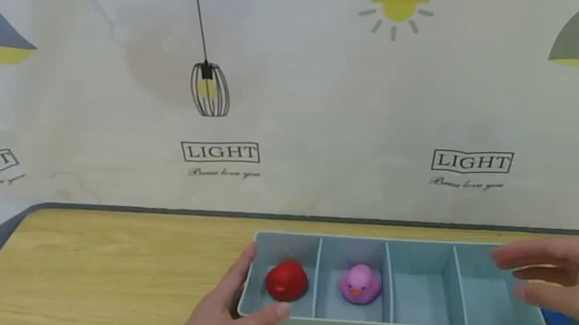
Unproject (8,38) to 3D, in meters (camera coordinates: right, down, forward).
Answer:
(-0.272, -0.133, 0.521)

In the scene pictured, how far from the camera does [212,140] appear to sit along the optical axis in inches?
23.97

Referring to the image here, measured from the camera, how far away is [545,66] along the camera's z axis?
1.680ft

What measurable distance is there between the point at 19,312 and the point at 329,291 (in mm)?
344

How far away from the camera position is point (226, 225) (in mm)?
671

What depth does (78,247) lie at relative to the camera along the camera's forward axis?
651 mm

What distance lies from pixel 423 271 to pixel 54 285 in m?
0.43

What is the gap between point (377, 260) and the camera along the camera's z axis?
1.930ft

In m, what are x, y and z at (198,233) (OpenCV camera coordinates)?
(-0.115, 0.101, 0.660)

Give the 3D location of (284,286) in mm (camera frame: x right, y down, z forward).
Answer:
(-5, 147, 553)

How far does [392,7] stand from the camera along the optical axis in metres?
0.49

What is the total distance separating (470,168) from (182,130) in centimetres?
33.6

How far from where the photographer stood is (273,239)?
58.5 centimetres

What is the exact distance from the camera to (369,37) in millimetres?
507

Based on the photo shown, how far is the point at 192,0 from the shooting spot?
0.50 meters
